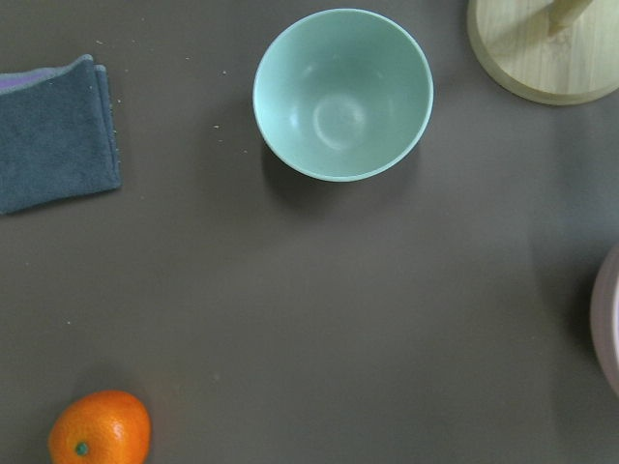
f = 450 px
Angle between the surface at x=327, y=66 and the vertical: 42°
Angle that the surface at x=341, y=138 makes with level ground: 1°
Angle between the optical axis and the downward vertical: 9°
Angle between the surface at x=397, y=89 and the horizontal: 58°
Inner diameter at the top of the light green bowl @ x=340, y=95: 0.126 m
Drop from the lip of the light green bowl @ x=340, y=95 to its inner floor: 0.053 m
